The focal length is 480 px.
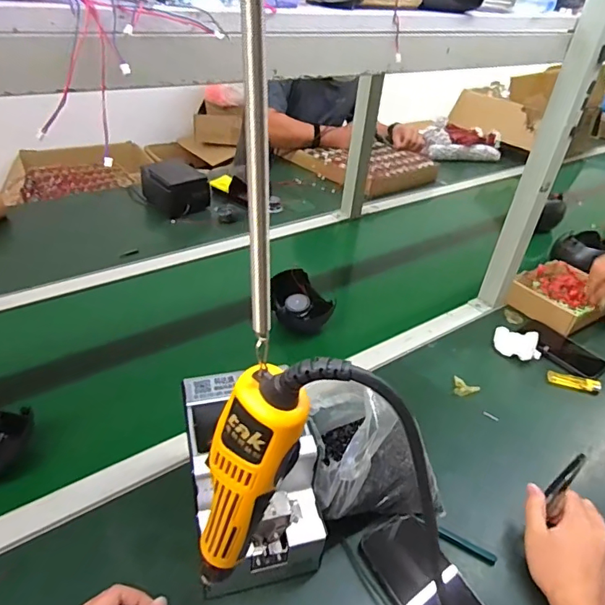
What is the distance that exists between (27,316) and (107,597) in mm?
657

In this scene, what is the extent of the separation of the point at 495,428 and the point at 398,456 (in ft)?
0.802

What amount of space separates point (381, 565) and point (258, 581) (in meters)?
1.236

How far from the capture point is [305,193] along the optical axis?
4.231 ft

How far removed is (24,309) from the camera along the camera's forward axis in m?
0.907

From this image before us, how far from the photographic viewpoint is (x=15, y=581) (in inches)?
19.54

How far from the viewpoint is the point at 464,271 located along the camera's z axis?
127.4cm

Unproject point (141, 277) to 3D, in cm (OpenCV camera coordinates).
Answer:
(-34.2, -5.3, 101.8)

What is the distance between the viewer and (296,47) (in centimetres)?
45.0

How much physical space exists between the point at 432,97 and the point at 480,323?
1612 millimetres

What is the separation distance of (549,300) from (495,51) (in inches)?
18.86

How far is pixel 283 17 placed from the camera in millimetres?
429

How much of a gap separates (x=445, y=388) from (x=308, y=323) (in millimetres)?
243

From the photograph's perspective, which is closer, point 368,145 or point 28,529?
point 28,529

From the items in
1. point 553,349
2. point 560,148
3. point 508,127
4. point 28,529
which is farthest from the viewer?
point 508,127

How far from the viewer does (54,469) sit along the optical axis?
2.389 feet

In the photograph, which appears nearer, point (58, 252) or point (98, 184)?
point (58, 252)

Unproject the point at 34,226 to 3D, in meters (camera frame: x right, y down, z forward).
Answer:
(-0.623, -0.176, 1.110)

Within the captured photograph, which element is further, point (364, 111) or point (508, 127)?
point (508, 127)

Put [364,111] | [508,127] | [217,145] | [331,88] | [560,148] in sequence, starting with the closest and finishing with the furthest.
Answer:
[560,148] < [364,111] < [331,88] < [508,127] < [217,145]

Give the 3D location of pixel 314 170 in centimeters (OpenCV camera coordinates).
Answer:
(3.5, -38.6, 139.5)

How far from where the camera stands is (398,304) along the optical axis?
1.301 m

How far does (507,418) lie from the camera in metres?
0.720
